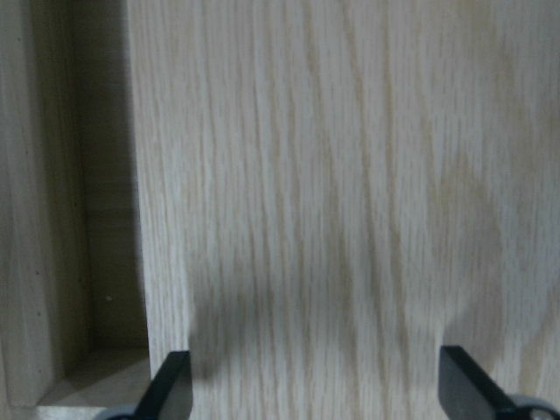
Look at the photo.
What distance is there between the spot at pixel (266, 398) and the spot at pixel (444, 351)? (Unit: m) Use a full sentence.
Measured point to point, the spot at pixel (266, 398) and the spot at pixel (444, 351) are 0.071 m apart.
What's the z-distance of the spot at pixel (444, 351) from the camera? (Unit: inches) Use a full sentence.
The spot at pixel (444, 351) sits 5.5 in from the camera.
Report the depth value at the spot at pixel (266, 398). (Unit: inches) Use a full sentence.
The z-distance from the camera to the spot at pixel (266, 398) is 6.3 in.
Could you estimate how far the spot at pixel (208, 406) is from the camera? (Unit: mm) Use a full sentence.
The distance from the camera to the spot at pixel (208, 406) is 161 mm.
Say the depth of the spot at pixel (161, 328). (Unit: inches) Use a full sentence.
Seen from the camera, the spot at pixel (161, 328) lies at a depth of 6.3 in.
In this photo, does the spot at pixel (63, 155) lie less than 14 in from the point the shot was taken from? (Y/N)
Y
